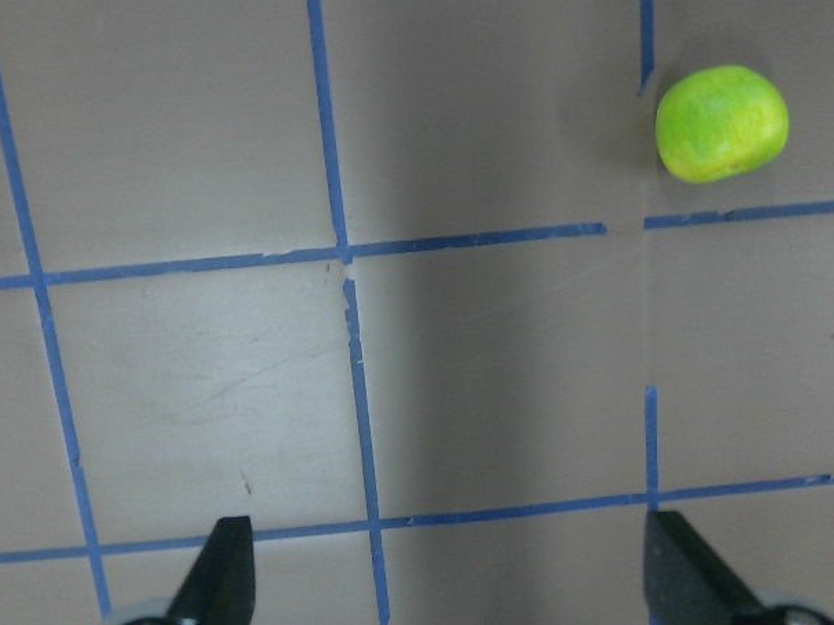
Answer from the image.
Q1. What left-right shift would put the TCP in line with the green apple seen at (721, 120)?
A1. right: 208 millimeters

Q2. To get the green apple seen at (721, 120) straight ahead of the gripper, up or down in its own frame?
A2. up

